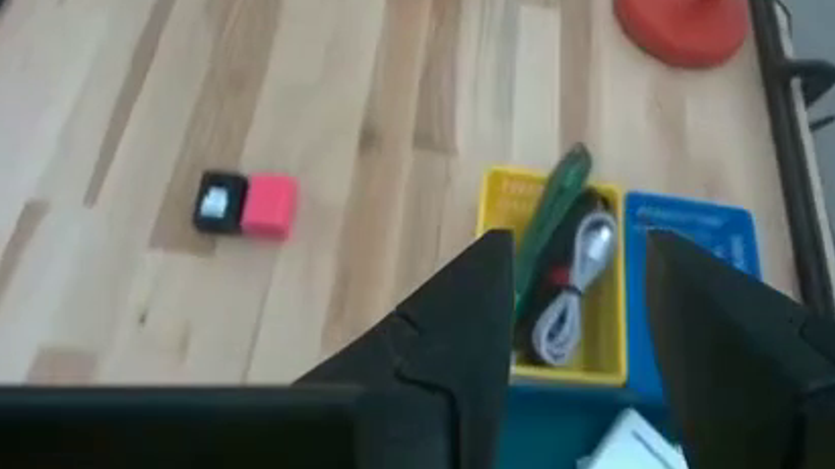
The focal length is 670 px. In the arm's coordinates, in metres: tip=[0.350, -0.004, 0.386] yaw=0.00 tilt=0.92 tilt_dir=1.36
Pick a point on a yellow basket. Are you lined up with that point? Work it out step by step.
Yellow basket: at (512, 185)
Going straight down, the gripper lands at: (380, 459)
Error right in the image ≈ 0.081 m
Error up in the image ≈ 0.195 m
Image right, in the arm's axes = (cos(yaw), sin(yaw)) = (cos(0.00), sin(0.00)) = (1.000, 0.000)
Image up, in the arm's axes = (-sin(yaw), cos(yaw)) = (0.000, 1.000)
Move = error right × image right + error up × image up = 0.081 × (1.000, 0.000) + 0.195 × (0.000, 1.000) = (0.081, 0.195) m
Goal = tip + move = (0.350, -0.004) + (0.081, 0.195) = (0.431, 0.191) m
Distance to move = √(0.081² + 0.195²) = 0.211 m
Lined up (within 0.02 m)? 0.211 ≥ 0.02, so no
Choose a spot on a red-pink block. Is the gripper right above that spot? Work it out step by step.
Red-pink block: at (275, 189)
Going straight down, the gripper lands at: (380, 459)
Error right in the image ≈ -0.096 m
Error up in the image ≈ 0.174 m
Image right, in the arm's axes = (cos(yaw), sin(yaw)) = (cos(0.00), sin(0.00)) = (1.000, 0.000)
Image up, in the arm's axes = (-sin(yaw), cos(yaw)) = (0.000, 1.000)
Move = error right × image right + error up × image up = -0.096 × (1.000, 0.000) + 0.174 × (0.000, 1.000) = (-0.096, 0.174) m
Goal = tip + move = (0.350, -0.004) + (-0.096, 0.174) = (0.254, 0.170) m
Distance to move = √((-0.096)² + 0.174²) = 0.199 m
Lined up (within 0.02 m)? 0.199 ≥ 0.02, so no
